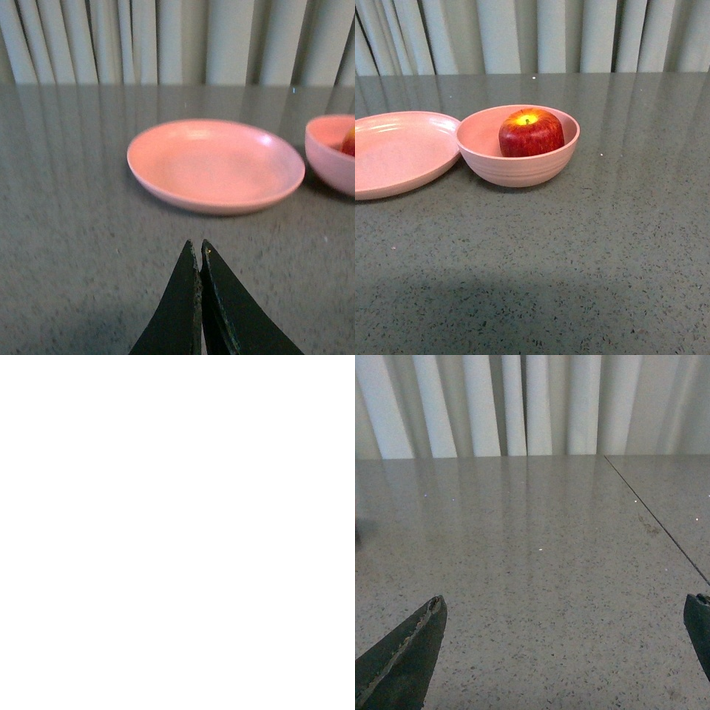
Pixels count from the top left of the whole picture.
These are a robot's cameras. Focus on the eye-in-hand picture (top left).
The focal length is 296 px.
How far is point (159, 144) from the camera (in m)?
0.384
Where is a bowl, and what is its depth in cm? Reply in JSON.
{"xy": [354, 173], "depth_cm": 26.6}
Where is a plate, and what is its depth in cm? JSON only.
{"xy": [215, 164], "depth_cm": 35.9}
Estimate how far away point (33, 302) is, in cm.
19.8
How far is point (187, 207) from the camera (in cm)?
26.9
